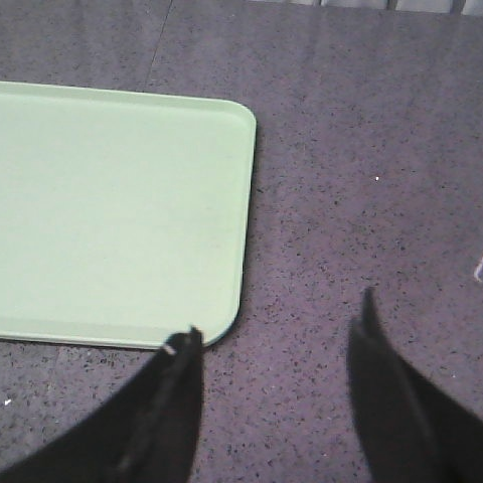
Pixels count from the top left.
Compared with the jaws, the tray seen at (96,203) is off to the left.
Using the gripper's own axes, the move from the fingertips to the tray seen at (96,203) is 5.3 inches left, 1.9 inches down and 10.9 inches forward.
